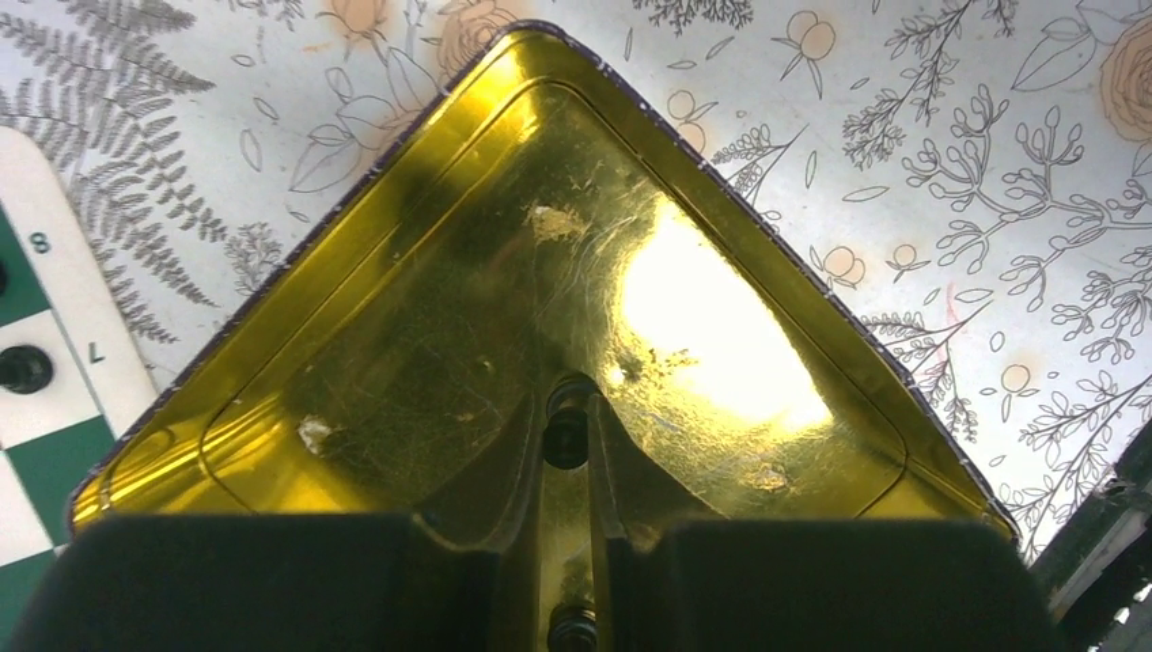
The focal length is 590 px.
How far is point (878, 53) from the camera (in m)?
0.172
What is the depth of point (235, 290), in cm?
18.5
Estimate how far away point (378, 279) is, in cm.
18.0
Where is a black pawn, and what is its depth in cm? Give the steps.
Position in the image: (26, 366)
Endpoints: (26, 345), (26, 393)
Size in the image = 393 - 345 = 48 px
Physical size ≈ 1.5 cm
Distance = focal length · physical size / size in the image = 590 · 1.5 / 48 = 18.4 cm
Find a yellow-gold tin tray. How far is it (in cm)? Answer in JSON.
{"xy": [541, 247], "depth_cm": 17.8}
